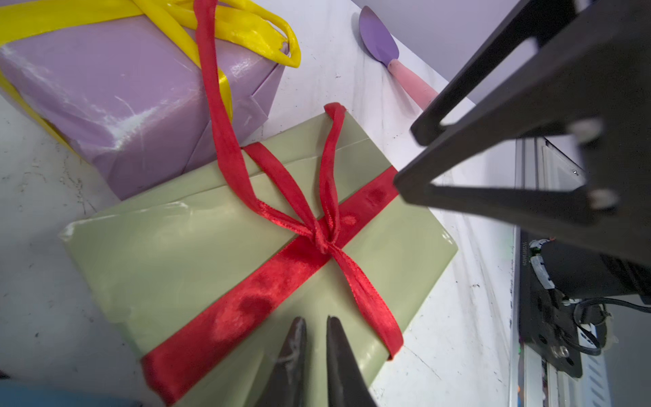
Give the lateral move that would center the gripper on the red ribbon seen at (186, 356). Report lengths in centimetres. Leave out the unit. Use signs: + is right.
-5.0

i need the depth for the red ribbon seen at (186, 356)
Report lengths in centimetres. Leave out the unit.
8.5

